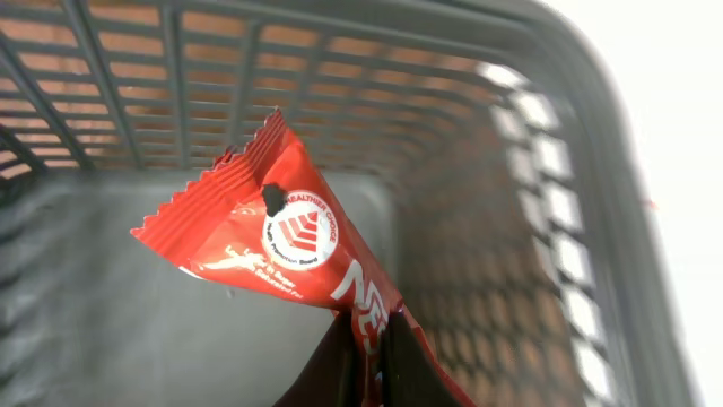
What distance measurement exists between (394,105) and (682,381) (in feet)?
0.811

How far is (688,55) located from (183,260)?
0.494 m

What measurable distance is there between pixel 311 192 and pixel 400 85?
209 mm

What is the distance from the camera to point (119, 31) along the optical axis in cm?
17.2

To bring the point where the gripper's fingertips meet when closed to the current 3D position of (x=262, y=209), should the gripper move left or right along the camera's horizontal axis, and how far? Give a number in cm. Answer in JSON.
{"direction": "left", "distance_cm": 1.9}

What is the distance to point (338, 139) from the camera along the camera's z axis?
0.341 m

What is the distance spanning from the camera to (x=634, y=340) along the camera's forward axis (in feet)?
0.677

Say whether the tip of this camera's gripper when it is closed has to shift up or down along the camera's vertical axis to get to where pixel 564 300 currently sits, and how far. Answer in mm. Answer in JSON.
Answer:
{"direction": "down", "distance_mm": 30}

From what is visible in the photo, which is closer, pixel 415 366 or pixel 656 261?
pixel 415 366

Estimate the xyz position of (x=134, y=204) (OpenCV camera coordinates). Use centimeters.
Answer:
(-20.2, 0.0, 32.2)

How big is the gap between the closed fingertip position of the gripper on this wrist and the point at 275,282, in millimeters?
33

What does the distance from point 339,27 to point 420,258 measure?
247 mm

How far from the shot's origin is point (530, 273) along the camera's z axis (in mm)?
265

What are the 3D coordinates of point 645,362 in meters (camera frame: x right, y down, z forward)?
(0.157, 0.088, 0.202)

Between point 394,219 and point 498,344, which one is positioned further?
point 394,219

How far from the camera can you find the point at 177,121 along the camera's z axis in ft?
0.854

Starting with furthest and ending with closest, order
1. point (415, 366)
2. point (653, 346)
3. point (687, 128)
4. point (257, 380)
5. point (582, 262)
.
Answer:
point (687, 128), point (257, 380), point (582, 262), point (653, 346), point (415, 366)

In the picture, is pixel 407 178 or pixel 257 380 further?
pixel 407 178

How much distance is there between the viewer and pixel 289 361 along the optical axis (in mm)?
341

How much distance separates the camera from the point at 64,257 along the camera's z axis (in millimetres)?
294

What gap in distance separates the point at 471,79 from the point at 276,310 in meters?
0.263

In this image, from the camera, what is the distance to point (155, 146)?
29.0 cm

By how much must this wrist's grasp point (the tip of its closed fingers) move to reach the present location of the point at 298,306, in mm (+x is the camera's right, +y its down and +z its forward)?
(-62, 66, 261)

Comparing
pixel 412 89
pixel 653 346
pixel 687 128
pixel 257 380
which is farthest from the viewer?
pixel 687 128

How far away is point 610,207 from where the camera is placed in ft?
0.707

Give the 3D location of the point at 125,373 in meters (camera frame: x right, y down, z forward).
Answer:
(-0.192, 0.137, 0.294)

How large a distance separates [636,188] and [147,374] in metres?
0.379
